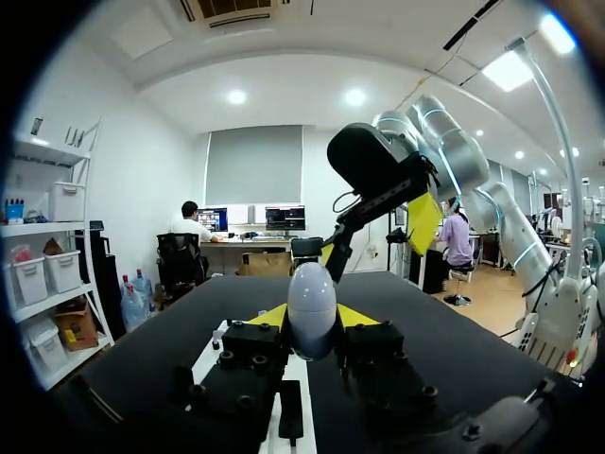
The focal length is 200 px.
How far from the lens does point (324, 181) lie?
116.06 inches

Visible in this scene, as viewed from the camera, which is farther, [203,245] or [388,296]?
[203,245]

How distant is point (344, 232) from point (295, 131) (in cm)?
310.0

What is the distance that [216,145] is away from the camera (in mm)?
2806

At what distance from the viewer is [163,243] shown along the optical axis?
1456 millimetres

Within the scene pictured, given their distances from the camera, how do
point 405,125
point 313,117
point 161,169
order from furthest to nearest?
point 313,117 → point 161,169 → point 405,125

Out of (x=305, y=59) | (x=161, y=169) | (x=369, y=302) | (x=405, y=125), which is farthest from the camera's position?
(x=161, y=169)

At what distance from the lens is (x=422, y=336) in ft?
0.90

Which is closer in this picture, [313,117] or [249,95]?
[249,95]

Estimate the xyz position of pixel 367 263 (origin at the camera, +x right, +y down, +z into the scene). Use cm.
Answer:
(87.6, 51.5, 303.3)

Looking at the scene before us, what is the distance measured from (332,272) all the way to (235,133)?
333.4 centimetres

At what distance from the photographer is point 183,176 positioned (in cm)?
255.1

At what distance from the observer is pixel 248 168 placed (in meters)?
2.85

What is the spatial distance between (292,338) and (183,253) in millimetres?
1861

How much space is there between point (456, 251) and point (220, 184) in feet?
10.84

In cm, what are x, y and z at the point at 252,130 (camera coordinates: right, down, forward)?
(-94.9, -160.8, 283.0)

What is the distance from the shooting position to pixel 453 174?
27.5 centimetres

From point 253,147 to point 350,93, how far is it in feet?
5.49

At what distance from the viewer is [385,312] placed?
38.7 centimetres

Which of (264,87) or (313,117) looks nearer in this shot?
(264,87)

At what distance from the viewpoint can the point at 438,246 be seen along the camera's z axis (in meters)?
2.64

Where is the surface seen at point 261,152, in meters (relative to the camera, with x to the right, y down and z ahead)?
(-0.780, -1.209, 2.857)

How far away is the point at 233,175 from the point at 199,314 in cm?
286.3
